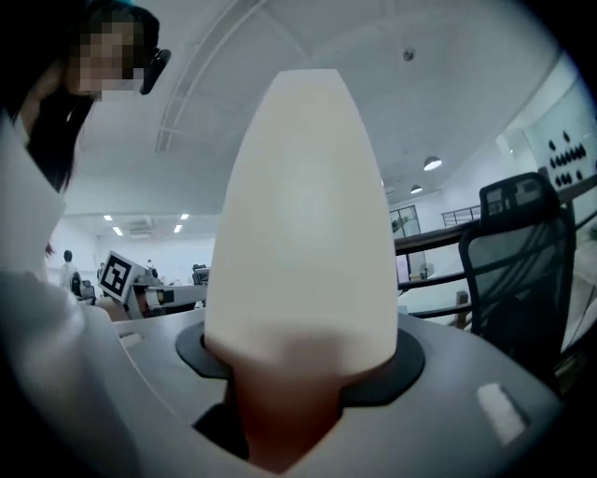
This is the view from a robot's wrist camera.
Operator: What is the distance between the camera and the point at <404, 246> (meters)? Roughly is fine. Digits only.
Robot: 0.5
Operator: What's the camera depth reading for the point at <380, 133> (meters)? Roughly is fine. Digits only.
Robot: 2.8
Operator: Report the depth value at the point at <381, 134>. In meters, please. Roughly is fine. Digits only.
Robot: 2.8
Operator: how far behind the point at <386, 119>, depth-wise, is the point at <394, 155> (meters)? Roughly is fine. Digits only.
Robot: 1.1
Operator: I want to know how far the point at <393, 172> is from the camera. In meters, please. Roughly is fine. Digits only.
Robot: 4.3
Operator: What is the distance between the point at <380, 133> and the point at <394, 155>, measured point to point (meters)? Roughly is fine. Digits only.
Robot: 1.1
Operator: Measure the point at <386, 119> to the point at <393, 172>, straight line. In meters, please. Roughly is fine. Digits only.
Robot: 2.4
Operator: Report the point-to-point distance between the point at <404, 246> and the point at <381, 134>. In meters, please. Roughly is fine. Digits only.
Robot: 3.8
